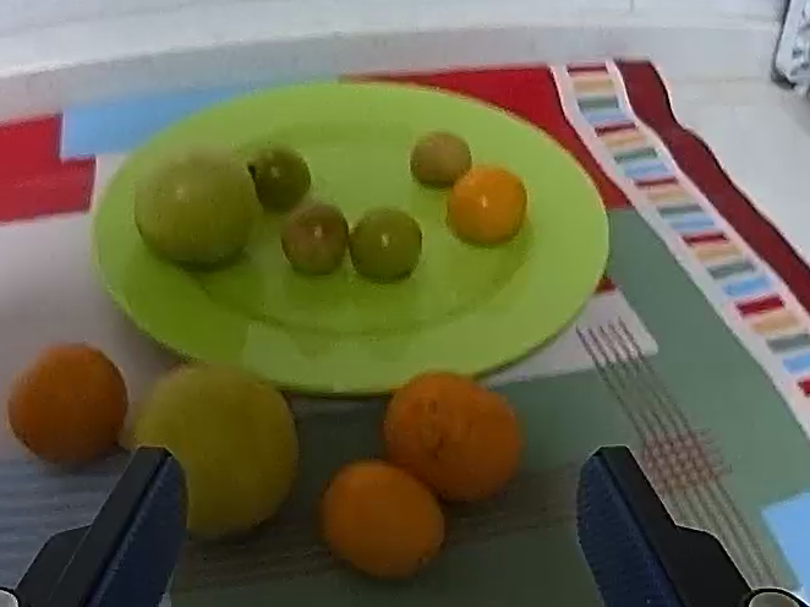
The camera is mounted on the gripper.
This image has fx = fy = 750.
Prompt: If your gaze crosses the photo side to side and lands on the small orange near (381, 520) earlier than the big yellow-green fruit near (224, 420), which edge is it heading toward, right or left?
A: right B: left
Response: B

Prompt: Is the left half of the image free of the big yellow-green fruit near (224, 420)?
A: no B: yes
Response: A

